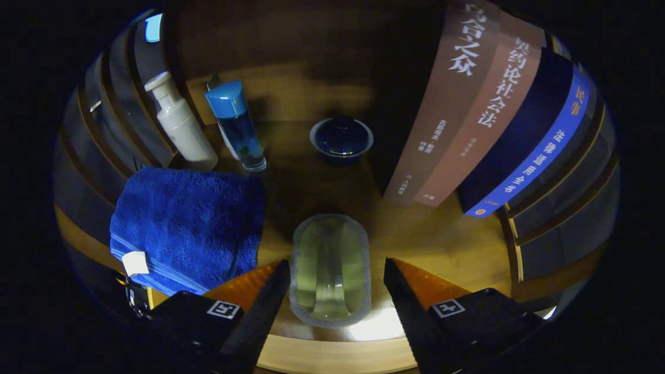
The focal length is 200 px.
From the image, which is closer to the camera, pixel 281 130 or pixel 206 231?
pixel 206 231

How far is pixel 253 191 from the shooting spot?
19.8 centimetres

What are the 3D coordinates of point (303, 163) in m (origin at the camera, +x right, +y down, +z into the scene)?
(-0.038, -0.035, 0.253)

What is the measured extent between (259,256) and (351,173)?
0.154 m

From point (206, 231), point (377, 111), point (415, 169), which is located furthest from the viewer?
point (377, 111)

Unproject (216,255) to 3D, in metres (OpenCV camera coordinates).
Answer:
(-0.095, 0.065, 0.131)

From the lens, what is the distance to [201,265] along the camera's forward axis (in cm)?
11.8

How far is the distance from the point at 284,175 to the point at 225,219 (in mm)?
109

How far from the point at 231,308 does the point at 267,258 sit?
121mm

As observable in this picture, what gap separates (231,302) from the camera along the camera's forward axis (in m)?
0.076

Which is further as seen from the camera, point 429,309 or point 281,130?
point 281,130

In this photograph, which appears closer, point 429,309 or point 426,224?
point 429,309

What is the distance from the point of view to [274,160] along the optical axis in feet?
0.850

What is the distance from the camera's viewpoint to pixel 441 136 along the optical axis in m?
0.125

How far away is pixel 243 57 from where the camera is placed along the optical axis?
7.93 inches

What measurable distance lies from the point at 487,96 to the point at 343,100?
22.6 centimetres

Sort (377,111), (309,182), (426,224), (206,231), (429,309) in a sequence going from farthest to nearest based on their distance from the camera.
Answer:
(377,111) → (309,182) → (426,224) → (206,231) → (429,309)

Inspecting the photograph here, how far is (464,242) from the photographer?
7.25 inches

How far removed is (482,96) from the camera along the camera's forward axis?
84 mm

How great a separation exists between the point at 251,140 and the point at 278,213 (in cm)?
10.3

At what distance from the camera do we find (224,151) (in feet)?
0.895

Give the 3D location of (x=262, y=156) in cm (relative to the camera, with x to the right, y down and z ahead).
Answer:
(-9.1, -4.5, 23.9)

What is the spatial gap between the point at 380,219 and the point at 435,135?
0.119 metres
